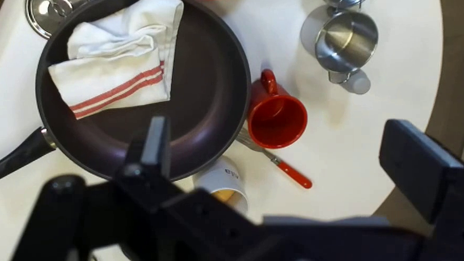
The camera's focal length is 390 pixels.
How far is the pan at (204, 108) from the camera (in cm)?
58.3
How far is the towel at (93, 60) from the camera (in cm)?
54.6
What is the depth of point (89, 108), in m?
0.574
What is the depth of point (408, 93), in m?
0.675
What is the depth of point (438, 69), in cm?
66.6
